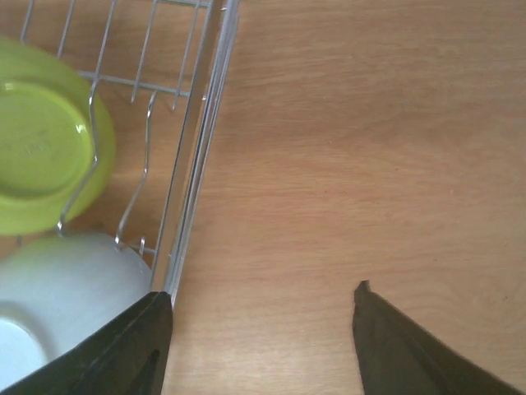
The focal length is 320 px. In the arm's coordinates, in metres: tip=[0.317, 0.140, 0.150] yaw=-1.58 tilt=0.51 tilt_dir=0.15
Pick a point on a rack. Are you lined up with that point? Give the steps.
Rack: pixel (218, 26)
Going straight down, the gripper lands at: (280, 251)
Offset right in the picture ~ -0.048 m
Offset up in the picture ~ 0.169 m
Picture right, in the arm's axes = (cos(yaw), sin(yaw)) = (cos(-1.58), sin(-1.58)) = (-0.009, -1.000)
Picture up, in the arm's axes = (-sin(yaw), cos(yaw)) = (1.000, -0.009)
Move = offset right * picture right + offset up * picture up = -0.048 * (-0.009, -1.000) + 0.169 * (1.000, -0.009) = (0.169, 0.046) m
Target = tip + move = (0.317, 0.140) + (0.169, 0.046) = (0.486, 0.186) m
Distance to move = sqrt(0.169**2 + 0.046**2) = 0.175 m
Lined up (within 0.02 m)? 0.175 >= 0.02, so no
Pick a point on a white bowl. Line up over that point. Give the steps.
White bowl: pixel (66, 285)
Going straight down, the gripper lands at: (280, 251)
Offset right in the picture ~ -0.103 m
Offset up in the picture ~ -0.009 m
Picture right, in the arm's axes = (cos(yaw), sin(yaw)) = (cos(-1.58), sin(-1.58)) = (-0.009, -1.000)
Picture up, in the arm's axes = (-sin(yaw), cos(yaw)) = (1.000, -0.009)
Move = offset right * picture right + offset up * picture up = -0.103 * (-0.009, -1.000) + (-0.009) * (1.000, -0.009) = (-0.008, 0.103) m
Target = tip + move = (0.317, 0.140) + (-0.008, 0.103) = (0.309, 0.243) m
Distance to move = sqrt((-0.008)**2 + 0.103**2) = 0.103 m
Lined up to begin with (within 0.02 m)? 0.103 >= 0.02, so no
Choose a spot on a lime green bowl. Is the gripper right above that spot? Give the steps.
Lime green bowl: pixel (46, 139)
Going straight down, the gripper lands at: (280, 251)
Offset right in the picture ~ -0.113 m
Offset up in the picture ~ 0.064 m
Picture right, in the arm's axes = (cos(yaw), sin(yaw)) = (cos(-1.58), sin(-1.58)) = (-0.009, -1.000)
Picture up, in the arm's axes = (-sin(yaw), cos(yaw)) = (1.000, -0.009)
Move = offset right * picture right + offset up * picture up = -0.113 * (-0.009, -1.000) + 0.064 * (1.000, -0.009) = (0.065, 0.112) m
Target = tip + move = (0.317, 0.140) + (0.065, 0.112) = (0.382, 0.252) m
Distance to move = sqrt(0.065**2 + 0.112**2) = 0.129 m
Lined up (within 0.02 m)? 0.129 >= 0.02, so no
